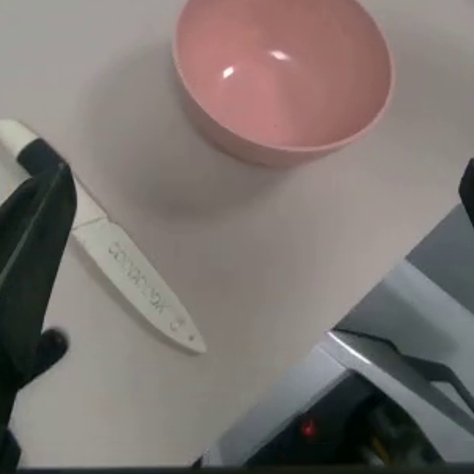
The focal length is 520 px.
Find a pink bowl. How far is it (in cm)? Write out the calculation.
Position in the image: (282, 55)
Opposite edges: (189, 92), (378, 29)
Size in the image = √((378 − 189)² + (92 − 29)²) = 199 px
Real size ≈ 13.5 cm
Distance = focal length × real size ÷ size in the image = 520 × 13.5 ÷ 199 = 35.3 cm
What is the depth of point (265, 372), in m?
0.319
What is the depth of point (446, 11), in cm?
46.1
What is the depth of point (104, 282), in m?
0.321
